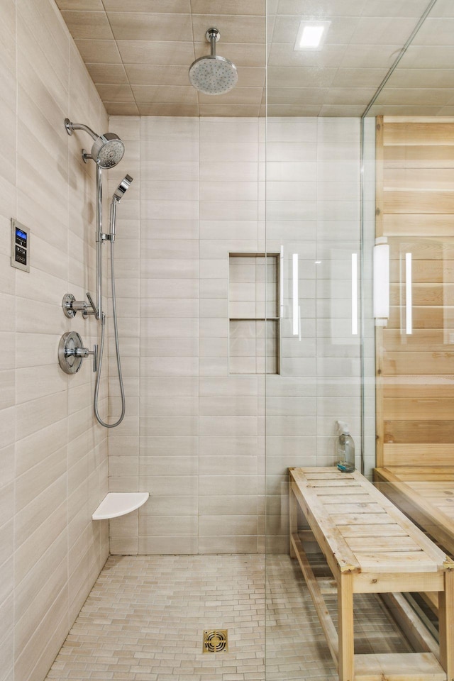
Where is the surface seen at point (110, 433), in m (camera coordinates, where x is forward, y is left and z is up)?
(2.20, 0.64, -0.51)

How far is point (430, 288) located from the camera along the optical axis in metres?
0.76

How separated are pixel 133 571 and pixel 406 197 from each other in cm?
210

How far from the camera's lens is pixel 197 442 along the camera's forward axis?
220 cm

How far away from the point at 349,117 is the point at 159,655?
74.0 inches

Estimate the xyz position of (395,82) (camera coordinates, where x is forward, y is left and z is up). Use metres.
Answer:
(0.85, -0.36, 0.55)

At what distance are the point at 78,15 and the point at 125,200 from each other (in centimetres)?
81

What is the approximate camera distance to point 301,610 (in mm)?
1006

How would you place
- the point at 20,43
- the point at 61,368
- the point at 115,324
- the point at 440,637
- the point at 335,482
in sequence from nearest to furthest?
the point at 440,637 → the point at 335,482 → the point at 20,43 → the point at 61,368 → the point at 115,324

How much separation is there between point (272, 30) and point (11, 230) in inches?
37.7

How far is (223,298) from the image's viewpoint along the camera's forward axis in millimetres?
2205

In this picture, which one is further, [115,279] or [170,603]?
[115,279]

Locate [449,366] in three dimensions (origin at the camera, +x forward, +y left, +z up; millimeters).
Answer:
(738, -412, -48)

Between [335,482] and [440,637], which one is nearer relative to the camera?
[440,637]

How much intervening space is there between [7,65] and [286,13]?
797 millimetres

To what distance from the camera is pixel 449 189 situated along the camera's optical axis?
74cm

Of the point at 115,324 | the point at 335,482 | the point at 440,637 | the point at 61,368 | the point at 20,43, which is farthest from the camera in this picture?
the point at 115,324

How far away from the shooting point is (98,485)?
2.02 meters

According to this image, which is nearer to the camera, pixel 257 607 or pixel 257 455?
pixel 257 607

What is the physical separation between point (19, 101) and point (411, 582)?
1.62 metres

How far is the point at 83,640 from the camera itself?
62.0 inches

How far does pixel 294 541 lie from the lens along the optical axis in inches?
42.2

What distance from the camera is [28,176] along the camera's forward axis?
1.27m
